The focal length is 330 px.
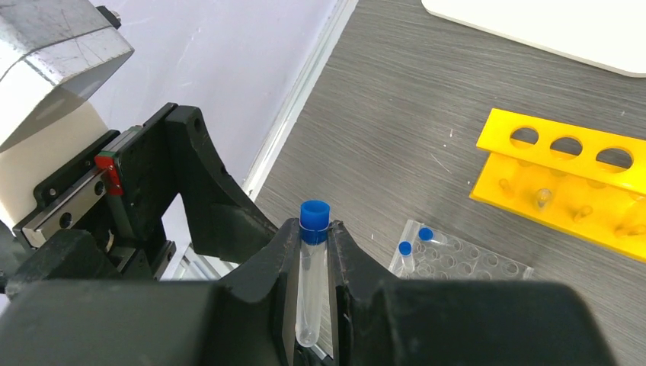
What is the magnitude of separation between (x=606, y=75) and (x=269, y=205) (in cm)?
46.2

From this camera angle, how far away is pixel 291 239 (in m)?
0.116

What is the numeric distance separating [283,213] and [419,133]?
0.800ft

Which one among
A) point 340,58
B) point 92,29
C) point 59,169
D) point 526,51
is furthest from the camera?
point 340,58

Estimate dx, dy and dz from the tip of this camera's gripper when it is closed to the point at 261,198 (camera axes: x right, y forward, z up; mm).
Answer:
(-95, 417, -2)

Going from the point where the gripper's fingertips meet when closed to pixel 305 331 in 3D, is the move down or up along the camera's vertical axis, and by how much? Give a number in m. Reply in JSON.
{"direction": "down", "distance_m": 0.056}

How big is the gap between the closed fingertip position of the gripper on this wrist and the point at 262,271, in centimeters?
6.4

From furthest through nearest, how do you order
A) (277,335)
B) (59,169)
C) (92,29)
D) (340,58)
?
(340,58)
(59,169)
(92,29)
(277,335)

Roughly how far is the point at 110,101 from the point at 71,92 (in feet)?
1.284

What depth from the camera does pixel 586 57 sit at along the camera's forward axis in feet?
1.113

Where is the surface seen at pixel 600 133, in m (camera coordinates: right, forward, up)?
(0.223, 0.258, 0.043)

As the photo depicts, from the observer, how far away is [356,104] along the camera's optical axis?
1.633 ft

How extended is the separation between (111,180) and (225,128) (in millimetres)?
452

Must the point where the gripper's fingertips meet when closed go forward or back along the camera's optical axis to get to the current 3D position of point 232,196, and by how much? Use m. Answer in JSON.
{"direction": "forward", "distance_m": 0.040}

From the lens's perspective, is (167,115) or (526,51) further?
(526,51)

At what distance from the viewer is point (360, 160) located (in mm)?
475

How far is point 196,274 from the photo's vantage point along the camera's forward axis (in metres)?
0.615

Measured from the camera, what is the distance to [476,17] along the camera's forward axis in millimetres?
412

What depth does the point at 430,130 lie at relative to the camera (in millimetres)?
427

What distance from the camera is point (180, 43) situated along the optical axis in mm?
457

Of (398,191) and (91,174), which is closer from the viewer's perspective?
(91,174)

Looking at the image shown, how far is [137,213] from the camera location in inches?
6.04

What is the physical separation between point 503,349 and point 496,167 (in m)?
0.380

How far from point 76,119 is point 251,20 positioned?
450 mm

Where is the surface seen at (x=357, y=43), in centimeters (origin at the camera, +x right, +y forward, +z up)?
(6.1, 51.8, 22.7)

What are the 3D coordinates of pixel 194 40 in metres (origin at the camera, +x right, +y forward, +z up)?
(-0.178, 0.469, 0.210)

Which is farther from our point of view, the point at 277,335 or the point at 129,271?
the point at 129,271
